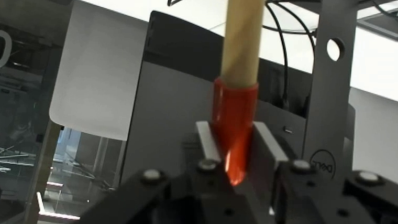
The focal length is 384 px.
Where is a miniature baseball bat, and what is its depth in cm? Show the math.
Location: (244, 35)
Endpoints: (222, 46), (259, 50)
Size in the image = √((259 − 222)² + (50 − 46)²) = 37 px
Physical size ≈ 1.5 cm
Depth = focal length × physical size / size in the image = 384 × 1.5 / 37 = 15.6 cm
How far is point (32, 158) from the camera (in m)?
5.115
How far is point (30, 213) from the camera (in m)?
5.186
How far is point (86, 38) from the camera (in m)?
1.449
